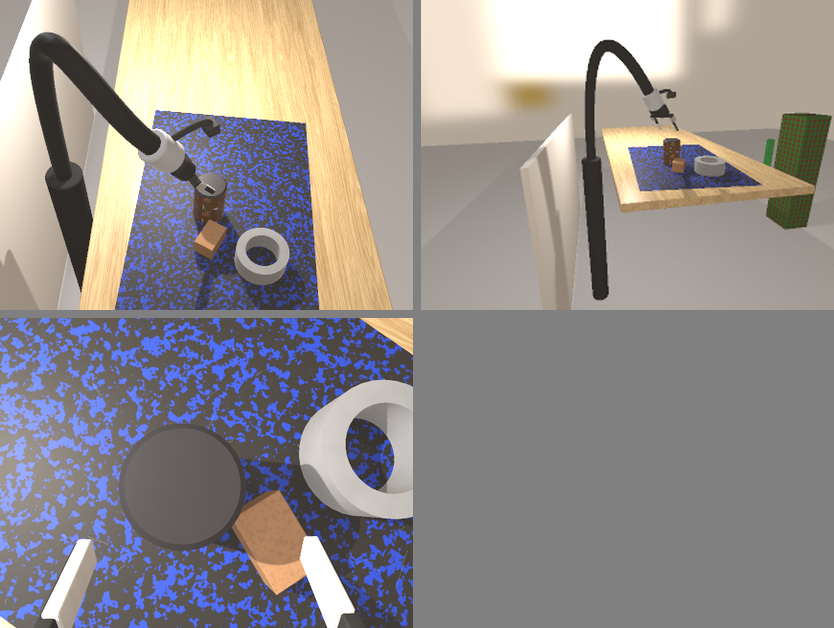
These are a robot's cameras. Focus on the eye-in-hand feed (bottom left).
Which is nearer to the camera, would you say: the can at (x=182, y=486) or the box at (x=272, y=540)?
the can

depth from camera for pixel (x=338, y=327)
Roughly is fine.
0.31 meters

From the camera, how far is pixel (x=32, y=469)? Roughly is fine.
0.27 meters

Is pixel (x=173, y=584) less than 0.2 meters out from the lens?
no

